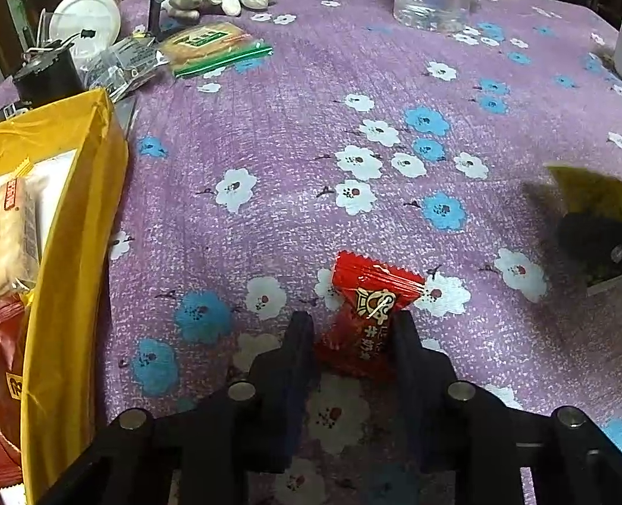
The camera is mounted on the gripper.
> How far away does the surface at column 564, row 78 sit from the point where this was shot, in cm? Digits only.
24.2
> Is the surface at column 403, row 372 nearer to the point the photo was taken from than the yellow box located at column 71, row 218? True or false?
true
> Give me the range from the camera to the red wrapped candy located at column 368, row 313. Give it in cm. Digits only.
11.5
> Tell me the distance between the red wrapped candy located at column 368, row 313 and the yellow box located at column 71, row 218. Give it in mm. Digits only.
115
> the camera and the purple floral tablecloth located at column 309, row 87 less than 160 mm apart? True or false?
false
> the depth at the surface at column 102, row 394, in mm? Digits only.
115
